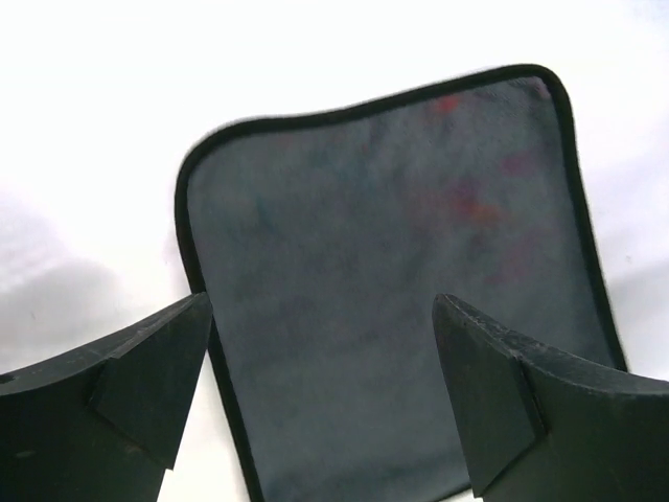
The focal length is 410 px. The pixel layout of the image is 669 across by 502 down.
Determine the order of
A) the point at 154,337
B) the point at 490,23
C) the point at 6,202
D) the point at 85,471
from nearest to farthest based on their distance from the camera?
the point at 85,471, the point at 154,337, the point at 6,202, the point at 490,23

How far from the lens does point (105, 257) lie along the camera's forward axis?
0.243m

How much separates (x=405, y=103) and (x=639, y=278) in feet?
0.777

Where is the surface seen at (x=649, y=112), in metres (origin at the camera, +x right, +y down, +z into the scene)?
(0.247, -0.114, 0.320)

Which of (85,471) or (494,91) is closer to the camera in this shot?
(85,471)

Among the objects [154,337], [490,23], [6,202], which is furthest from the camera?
[490,23]

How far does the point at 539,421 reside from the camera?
74mm

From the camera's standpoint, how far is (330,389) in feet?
0.906

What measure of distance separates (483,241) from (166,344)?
24.0 cm

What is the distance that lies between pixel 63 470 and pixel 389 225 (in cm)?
23.2

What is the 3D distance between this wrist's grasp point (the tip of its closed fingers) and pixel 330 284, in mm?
123

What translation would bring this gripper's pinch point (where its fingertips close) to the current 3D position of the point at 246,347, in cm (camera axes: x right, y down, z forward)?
(-5.3, 4.2, 11.4)

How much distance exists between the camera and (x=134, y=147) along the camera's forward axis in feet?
0.800

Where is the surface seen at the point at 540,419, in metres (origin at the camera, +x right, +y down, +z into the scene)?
(0.037, 0.030, 0.074)

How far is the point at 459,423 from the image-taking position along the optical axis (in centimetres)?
12.3

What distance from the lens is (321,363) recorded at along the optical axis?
274 mm

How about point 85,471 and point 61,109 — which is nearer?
point 85,471

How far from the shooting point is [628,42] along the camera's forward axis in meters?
0.312

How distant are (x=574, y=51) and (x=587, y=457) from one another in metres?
0.333

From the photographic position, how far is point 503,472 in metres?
0.091

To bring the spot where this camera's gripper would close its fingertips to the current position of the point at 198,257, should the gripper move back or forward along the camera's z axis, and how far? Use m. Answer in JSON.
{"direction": "forward", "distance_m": 0.105}

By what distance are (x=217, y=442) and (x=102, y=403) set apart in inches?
8.03

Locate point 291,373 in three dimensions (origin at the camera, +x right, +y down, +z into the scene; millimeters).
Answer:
(-31, 77, 270)

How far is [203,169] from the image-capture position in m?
0.253

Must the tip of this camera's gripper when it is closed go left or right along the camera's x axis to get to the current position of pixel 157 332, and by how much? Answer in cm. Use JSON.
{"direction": "left", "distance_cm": 4.1}

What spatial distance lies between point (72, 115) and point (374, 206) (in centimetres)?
19.0

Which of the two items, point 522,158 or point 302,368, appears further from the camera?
point 522,158
